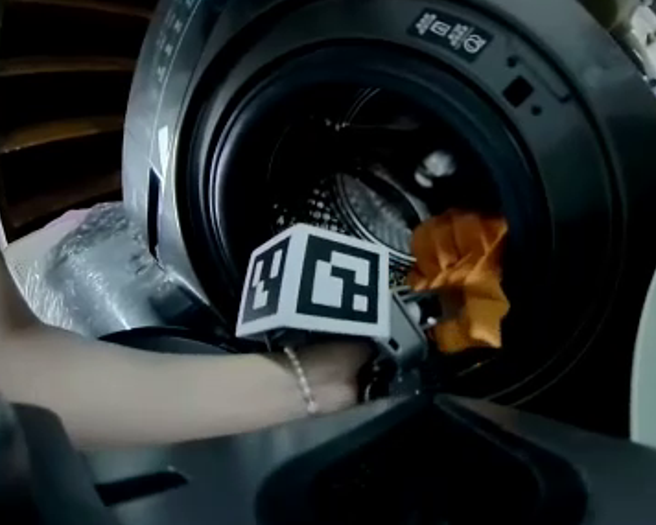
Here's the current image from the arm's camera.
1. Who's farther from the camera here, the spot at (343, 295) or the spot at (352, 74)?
The spot at (352, 74).
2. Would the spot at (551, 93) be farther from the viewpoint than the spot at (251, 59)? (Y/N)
N.
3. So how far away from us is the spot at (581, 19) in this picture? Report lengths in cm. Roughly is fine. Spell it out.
Ten centimetres.
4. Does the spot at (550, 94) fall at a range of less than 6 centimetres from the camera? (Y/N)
N.
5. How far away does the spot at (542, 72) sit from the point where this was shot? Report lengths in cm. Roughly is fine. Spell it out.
Thirteen centimetres.
